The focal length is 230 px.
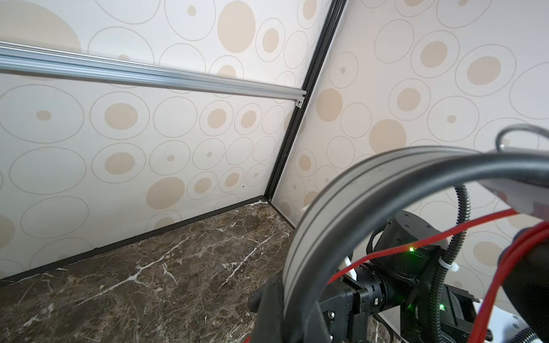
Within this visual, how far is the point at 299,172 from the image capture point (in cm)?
89.0

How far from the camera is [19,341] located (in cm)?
42.6

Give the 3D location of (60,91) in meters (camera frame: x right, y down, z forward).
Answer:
(-0.366, -0.130, 0.405)

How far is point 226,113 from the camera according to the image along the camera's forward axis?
0.649 metres

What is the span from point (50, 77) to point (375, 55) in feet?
2.377

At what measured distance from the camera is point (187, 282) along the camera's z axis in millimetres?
588

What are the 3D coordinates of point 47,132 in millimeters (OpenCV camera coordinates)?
(-405, -66, 427)

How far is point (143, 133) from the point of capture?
0.537m

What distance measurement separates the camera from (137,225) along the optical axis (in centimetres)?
66.7

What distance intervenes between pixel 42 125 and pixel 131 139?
0.139 metres

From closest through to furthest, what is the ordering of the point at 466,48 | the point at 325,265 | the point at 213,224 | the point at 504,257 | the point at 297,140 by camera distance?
the point at 325,265 < the point at 504,257 < the point at 466,48 < the point at 213,224 < the point at 297,140

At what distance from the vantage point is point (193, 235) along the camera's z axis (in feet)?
2.311

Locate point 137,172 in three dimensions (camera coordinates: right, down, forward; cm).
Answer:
(-33.7, 0.1, 58.0)

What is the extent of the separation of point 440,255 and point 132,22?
1.893 ft

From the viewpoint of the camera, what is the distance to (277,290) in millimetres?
85

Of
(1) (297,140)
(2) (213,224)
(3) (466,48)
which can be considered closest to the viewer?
(3) (466,48)

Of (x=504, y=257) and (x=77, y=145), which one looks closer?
(x=504, y=257)

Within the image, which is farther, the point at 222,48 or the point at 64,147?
the point at 222,48

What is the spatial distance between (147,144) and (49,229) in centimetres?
25.6

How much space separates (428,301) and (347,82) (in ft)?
1.983

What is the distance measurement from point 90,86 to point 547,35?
0.874 meters

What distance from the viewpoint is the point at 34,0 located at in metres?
0.329

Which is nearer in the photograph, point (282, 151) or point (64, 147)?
point (64, 147)
